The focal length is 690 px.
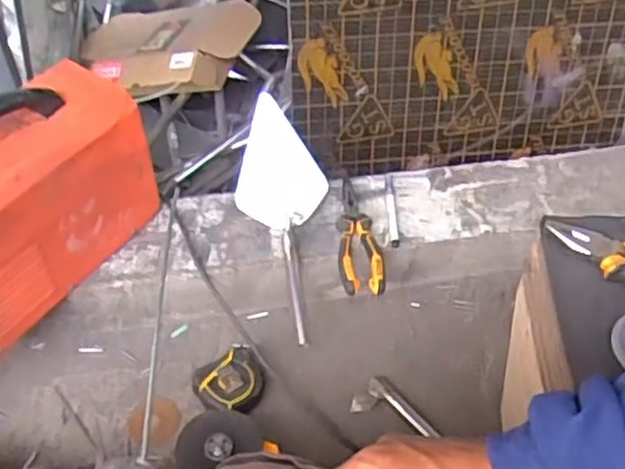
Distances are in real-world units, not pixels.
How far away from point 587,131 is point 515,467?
90.9 centimetres

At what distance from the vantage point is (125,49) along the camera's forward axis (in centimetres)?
142.0

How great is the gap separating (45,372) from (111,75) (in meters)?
0.706

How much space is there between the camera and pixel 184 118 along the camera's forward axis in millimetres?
1595

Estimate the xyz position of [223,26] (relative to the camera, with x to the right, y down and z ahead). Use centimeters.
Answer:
(-17.4, -40.7, 136.1)

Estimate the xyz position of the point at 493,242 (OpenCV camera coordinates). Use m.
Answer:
(0.251, 0.010, 0.960)

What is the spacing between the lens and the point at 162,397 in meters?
0.886

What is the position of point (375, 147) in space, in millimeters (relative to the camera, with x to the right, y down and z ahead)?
(100, -137, 1093)

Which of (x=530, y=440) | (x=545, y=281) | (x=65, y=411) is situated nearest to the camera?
(x=530, y=440)

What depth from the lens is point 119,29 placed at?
4.848 feet

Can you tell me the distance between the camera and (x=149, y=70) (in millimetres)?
1345

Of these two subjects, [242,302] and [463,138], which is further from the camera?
[463,138]

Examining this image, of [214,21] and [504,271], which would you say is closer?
[504,271]

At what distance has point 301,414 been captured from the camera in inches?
33.92

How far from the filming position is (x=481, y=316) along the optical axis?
3.198ft

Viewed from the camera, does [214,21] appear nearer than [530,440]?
No

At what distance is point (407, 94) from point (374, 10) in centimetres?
14.3

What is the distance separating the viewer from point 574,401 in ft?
1.155

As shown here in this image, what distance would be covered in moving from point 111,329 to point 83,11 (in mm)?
872

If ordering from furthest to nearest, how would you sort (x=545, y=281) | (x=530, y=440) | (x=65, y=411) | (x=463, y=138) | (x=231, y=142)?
(x=231, y=142)
(x=463, y=138)
(x=65, y=411)
(x=545, y=281)
(x=530, y=440)

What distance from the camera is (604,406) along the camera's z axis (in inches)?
13.36

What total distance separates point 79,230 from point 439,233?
0.469 metres

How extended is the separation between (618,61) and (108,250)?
2.669 ft
